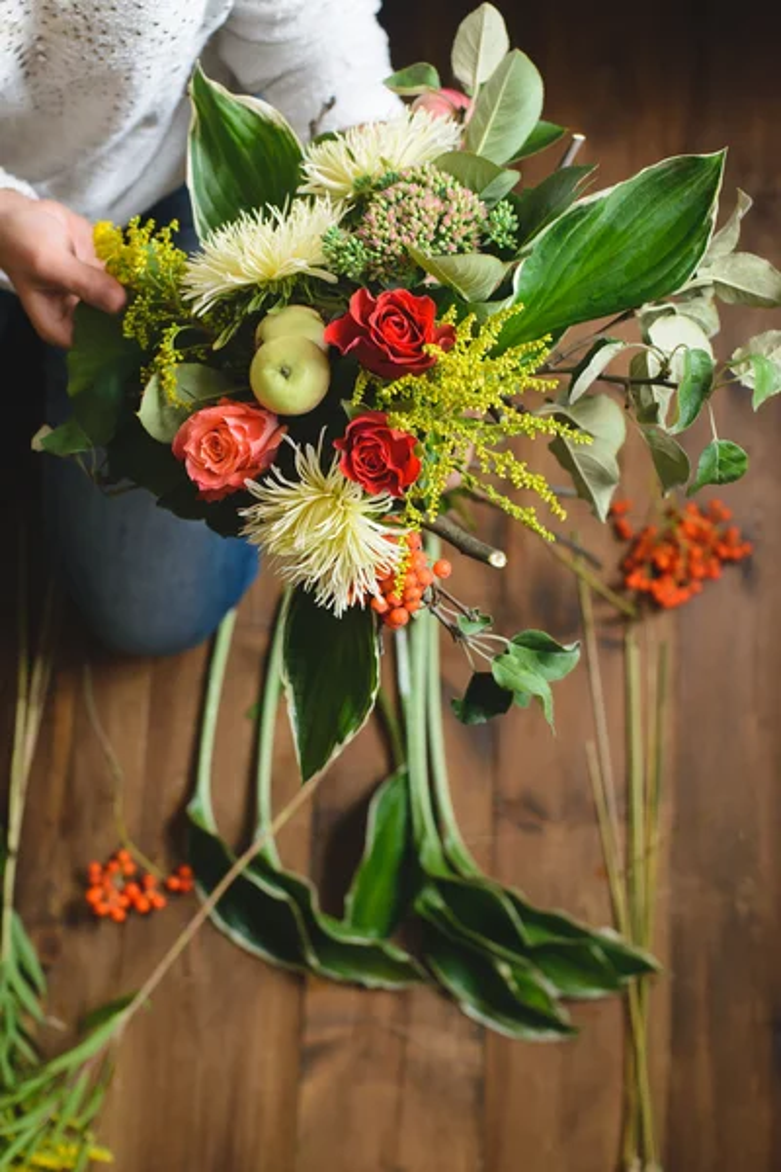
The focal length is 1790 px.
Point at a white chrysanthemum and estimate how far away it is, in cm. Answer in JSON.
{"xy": [323, 530], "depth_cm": 109.8}
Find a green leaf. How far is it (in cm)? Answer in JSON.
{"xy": [617, 249], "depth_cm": 114.6}
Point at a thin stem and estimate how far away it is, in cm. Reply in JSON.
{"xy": [600, 710], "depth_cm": 201.3}
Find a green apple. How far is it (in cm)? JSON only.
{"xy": [289, 376], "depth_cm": 110.8}
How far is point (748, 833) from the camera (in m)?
2.005
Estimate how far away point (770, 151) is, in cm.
209.2
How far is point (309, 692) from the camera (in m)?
1.216
